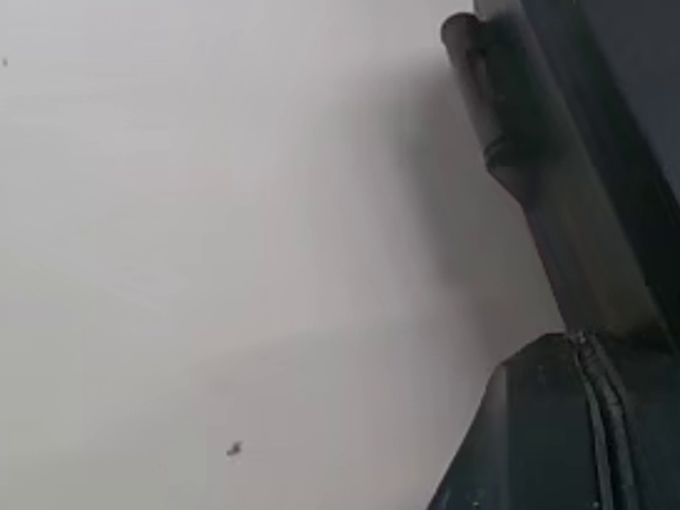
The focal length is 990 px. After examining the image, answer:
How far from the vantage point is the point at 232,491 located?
107 millimetres

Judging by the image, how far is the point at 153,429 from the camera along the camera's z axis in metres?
0.112

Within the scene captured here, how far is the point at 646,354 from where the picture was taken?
7.9 centimetres

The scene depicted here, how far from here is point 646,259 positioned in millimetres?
91

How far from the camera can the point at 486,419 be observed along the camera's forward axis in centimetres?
7.2

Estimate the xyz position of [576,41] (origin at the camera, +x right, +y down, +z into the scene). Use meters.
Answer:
(0.027, -0.025, 0.111)

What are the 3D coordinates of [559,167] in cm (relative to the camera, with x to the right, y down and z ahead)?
(2.5, -1.0, 11.0)

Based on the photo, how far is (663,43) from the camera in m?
0.107

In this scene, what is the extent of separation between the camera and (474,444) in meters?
0.070

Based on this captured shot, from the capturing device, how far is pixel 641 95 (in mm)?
102

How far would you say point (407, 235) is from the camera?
5.09 inches

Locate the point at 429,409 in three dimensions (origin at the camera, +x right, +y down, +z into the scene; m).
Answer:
(0.011, 0.018, 0.113)
